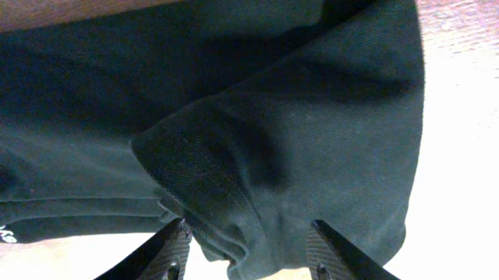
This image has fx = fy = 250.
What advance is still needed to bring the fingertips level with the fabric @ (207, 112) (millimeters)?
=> around 39 millimeters
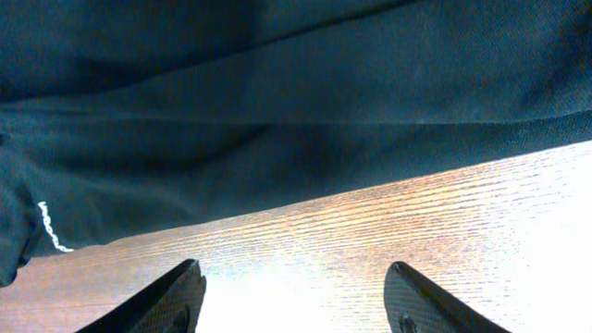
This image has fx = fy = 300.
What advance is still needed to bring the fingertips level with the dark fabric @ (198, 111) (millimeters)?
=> around 122 millimeters
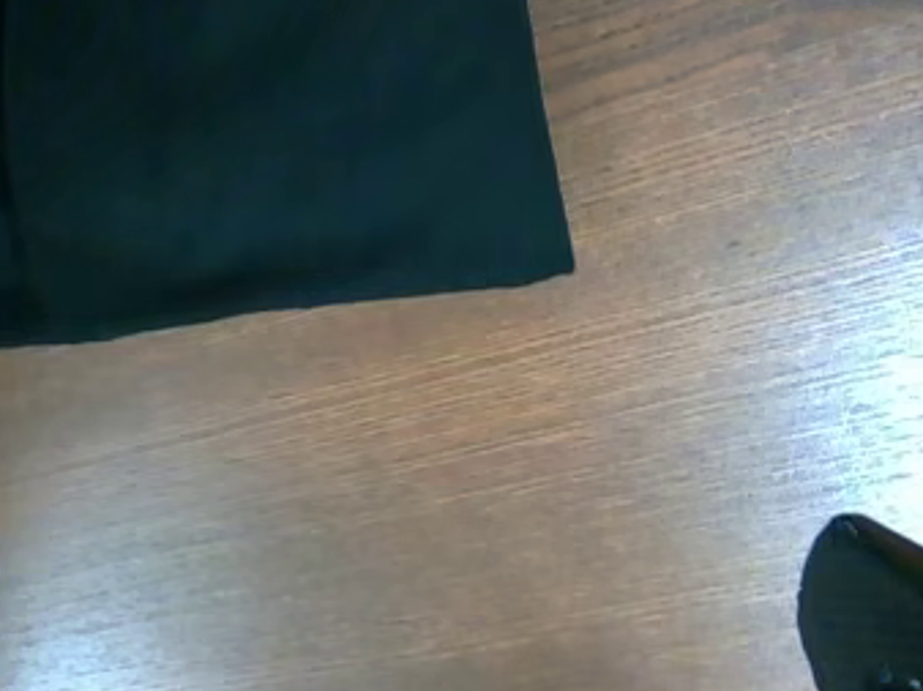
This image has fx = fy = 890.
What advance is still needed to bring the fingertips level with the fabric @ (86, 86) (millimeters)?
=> around 187 millimeters
